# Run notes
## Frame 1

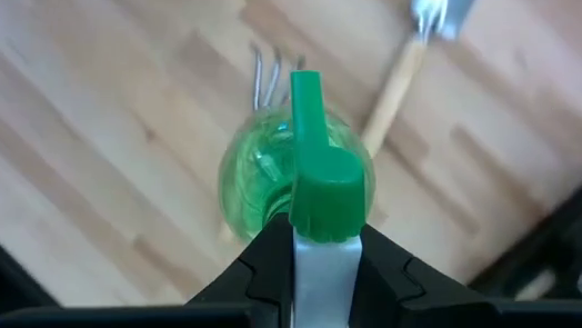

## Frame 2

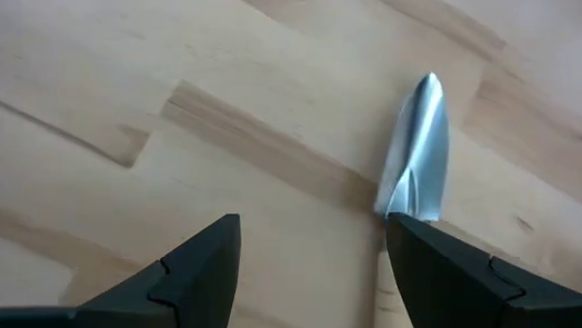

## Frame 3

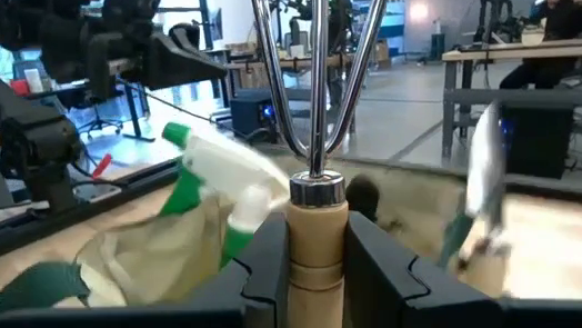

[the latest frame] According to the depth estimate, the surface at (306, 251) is 9.5 cm from the camera.
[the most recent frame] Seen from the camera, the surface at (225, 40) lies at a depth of 478.3 cm.
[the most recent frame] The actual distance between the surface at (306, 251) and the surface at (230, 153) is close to 11.4 cm.
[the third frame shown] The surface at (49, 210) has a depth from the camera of 50.5 cm.
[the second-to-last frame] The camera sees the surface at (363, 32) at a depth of 17.5 cm.
